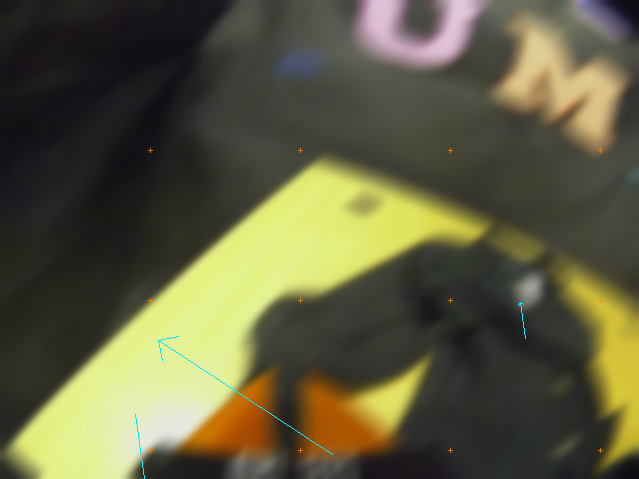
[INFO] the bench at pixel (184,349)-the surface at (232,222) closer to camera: bench at pixel (184,349)
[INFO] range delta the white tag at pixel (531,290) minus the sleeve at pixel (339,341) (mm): 122
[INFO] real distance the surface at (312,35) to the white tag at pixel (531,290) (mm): 764
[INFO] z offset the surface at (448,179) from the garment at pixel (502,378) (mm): 413
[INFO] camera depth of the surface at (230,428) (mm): 79
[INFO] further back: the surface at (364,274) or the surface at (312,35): surface at (312,35)
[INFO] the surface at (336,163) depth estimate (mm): 691
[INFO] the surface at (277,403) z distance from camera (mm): 103
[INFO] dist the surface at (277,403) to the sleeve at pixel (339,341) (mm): 114
